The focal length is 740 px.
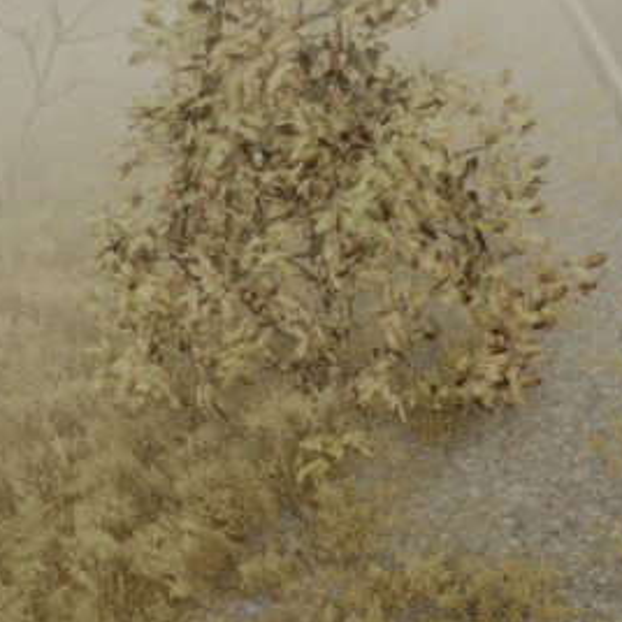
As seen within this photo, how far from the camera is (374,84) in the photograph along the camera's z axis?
4.58m

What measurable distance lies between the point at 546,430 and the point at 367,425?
1.29 metres

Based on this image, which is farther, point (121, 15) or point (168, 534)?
point (121, 15)

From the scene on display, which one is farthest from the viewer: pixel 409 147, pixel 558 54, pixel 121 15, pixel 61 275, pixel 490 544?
pixel 121 15

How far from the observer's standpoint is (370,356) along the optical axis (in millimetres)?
5773

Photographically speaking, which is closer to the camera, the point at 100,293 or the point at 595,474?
the point at 595,474

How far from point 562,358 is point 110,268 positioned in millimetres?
3515

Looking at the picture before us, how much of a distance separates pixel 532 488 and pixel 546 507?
180 millimetres

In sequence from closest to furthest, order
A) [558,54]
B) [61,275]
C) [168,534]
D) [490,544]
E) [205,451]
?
[490,544]
[168,534]
[205,451]
[61,275]
[558,54]

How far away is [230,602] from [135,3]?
24.3m

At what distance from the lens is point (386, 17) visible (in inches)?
170

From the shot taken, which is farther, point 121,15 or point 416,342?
point 121,15

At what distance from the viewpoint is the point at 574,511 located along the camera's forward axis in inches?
178

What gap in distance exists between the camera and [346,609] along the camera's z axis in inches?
164

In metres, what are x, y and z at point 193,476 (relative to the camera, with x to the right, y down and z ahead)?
(-0.80, 1.15, 5.00)

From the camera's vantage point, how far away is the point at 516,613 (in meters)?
3.53

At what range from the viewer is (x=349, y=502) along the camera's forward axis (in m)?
4.54

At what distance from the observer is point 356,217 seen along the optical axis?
415cm

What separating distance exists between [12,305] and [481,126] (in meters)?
5.34

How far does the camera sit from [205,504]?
4.92 meters

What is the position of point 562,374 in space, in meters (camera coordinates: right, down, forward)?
(1.95, 0.52, 5.69)

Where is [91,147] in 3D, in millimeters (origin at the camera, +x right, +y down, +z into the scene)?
(-3460, -2519, 12122)

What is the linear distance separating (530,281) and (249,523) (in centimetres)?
344
